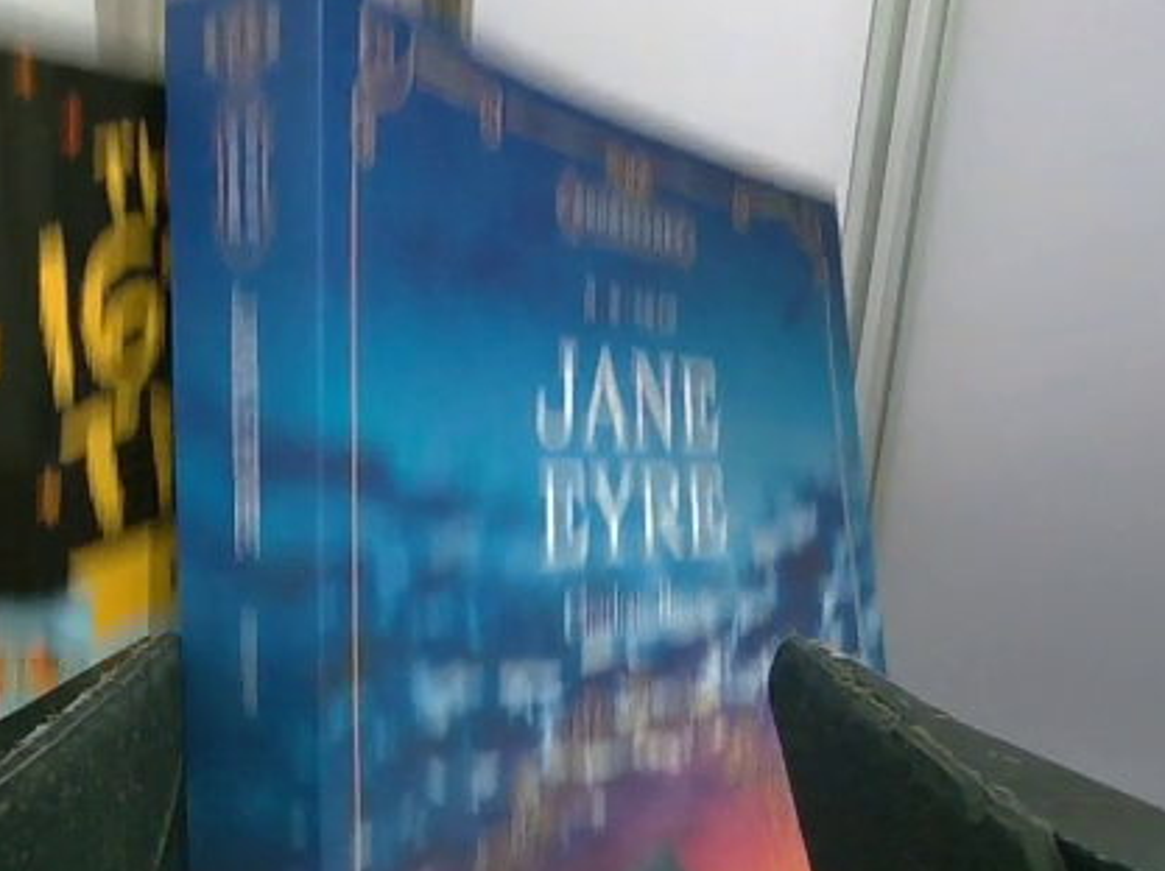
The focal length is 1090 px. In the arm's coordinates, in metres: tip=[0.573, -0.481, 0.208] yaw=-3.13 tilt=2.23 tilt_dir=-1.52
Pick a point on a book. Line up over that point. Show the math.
Book: at (535, 696)
Where the gripper would land: (485, 829)
Offset right in the image ≈ 0.006 m
Offset up in the image ≈ 0.014 m
Image right, in the arm's axes = (cos(yaw), sin(yaw)) = (cos(-3.13), sin(-3.13)) = (-1.000, -0.012)
Image up, in the arm's axes = (-sin(yaw), cos(yaw)) = (0.012, -1.000)
Move = offset right × image right + offset up × image up = 0.006 × (-1.000, -0.012) + 0.014 × (0.012, -1.000) = (-0.006, -0.014) m
Goal = tip + move = (0.573, -0.481) + (-0.006, -0.014) = (0.567, -0.495) m
Length of the move = √((-0.006)² + (-0.014)²) = 0.015 m
Lined up before moving (within 0.02 m)? 0.015 < 0.02, so yes
